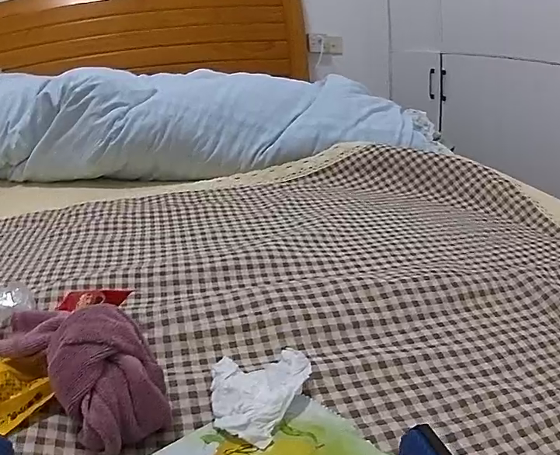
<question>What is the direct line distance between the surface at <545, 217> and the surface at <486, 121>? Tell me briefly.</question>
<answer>~1.056 m</answer>
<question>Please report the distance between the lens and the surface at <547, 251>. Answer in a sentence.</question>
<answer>Its depth is about 0.532 m.</answer>
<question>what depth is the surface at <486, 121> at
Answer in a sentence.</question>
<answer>The depth is 1.554 m.</answer>
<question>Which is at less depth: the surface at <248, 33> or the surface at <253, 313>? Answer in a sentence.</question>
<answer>The surface at <253, 313> is closest.</answer>
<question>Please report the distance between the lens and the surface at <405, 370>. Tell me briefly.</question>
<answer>About 0.332 m.</answer>
